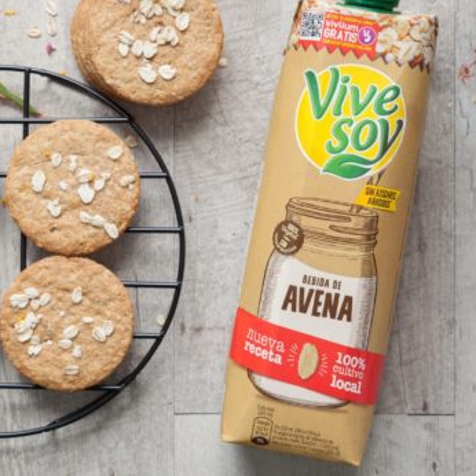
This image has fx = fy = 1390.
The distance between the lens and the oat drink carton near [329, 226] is 68 cm.
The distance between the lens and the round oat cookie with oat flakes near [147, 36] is 72 cm.
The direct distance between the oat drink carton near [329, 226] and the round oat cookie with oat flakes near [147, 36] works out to 14 cm.
